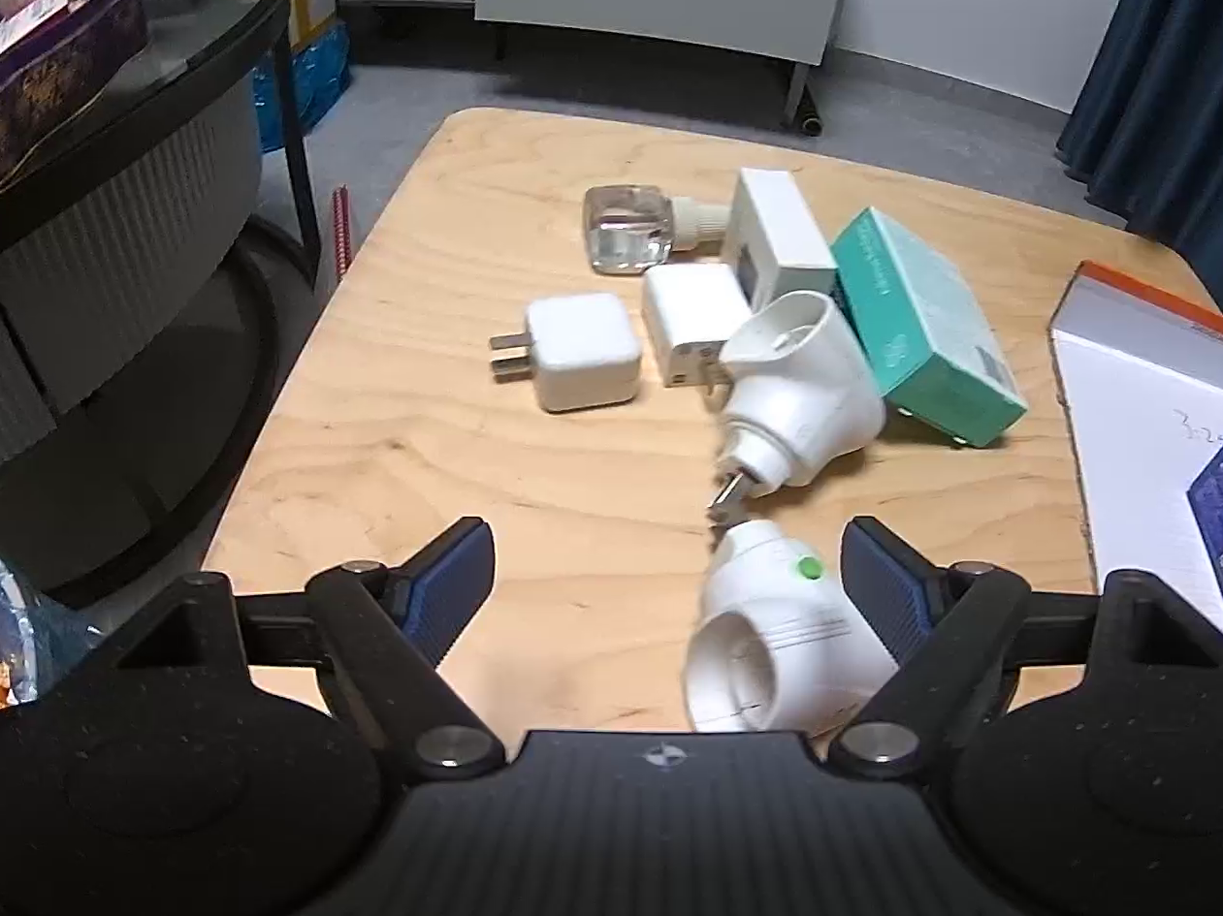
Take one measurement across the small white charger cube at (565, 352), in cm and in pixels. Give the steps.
Physical span: about 4.7 cm
Edges: (561, 295), (570, 410)
Span in the image = sqrt((570 - 561)^2 + (410 - 295)^2) = 115 px
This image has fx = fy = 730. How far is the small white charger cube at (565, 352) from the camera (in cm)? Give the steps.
Depth = focal length * physical span / span in the image = 730 * 4.7 / 115 = 29.8 cm
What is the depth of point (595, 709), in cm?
20.7
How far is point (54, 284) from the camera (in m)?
0.36
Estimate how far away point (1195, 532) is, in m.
0.28
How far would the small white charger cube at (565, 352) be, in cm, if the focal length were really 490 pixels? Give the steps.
Depth = focal length * physical span / span in the image = 490 * 4.7 / 115 = 20.0 cm
